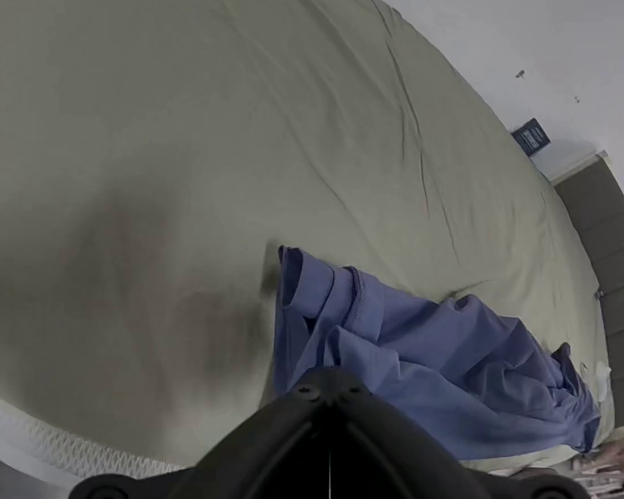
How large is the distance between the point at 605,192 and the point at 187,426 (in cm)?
158.9

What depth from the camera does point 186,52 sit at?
0.707 feet

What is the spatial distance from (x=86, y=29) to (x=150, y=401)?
25.7cm

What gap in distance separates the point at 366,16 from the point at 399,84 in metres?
0.244

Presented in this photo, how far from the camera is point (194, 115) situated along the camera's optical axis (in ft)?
0.657

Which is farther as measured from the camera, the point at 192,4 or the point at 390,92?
the point at 390,92

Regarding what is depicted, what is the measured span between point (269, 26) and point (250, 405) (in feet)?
1.183

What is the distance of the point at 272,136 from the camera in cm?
23.7

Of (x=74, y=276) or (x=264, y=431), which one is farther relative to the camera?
(x=74, y=276)

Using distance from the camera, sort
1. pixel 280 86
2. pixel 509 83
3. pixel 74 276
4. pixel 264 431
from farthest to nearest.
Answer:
pixel 509 83
pixel 280 86
pixel 74 276
pixel 264 431

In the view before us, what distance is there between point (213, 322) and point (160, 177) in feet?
0.289

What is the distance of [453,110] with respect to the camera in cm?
58.8

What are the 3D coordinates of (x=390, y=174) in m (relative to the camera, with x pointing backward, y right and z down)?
(-0.320, 0.081, -0.077)

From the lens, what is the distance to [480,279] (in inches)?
14.08

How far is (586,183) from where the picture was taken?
1.068m

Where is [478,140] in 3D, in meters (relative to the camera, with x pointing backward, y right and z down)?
(-0.614, 0.367, -0.238)

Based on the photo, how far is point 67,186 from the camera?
13.5cm

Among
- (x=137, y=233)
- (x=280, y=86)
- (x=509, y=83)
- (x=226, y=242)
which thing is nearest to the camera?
(x=137, y=233)

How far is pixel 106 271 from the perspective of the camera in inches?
5.34

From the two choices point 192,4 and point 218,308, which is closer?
point 218,308

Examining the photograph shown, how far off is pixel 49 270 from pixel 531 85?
1462mm

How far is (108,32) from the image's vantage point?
0.580 ft

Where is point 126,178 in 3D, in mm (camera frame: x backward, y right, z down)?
(-157, -104, -38)
